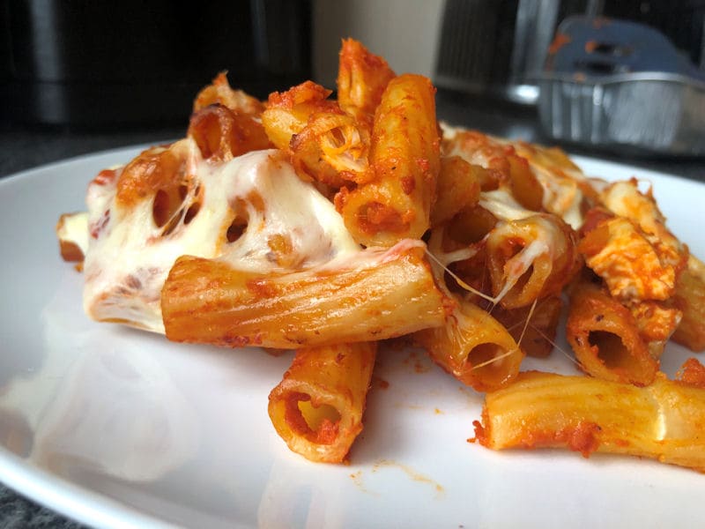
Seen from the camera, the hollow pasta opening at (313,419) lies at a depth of one hundred seventy-nine millimetres.
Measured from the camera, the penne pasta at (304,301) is one hundred seventy-seven millimetres away.
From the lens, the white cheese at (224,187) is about one hundred ninety-two millimetres away.
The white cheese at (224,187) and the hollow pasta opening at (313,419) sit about forty-five millimetres from each other.
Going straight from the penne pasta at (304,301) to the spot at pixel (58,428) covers forty-four millimetres.
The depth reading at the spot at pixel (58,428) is one hundred seventy millimetres.
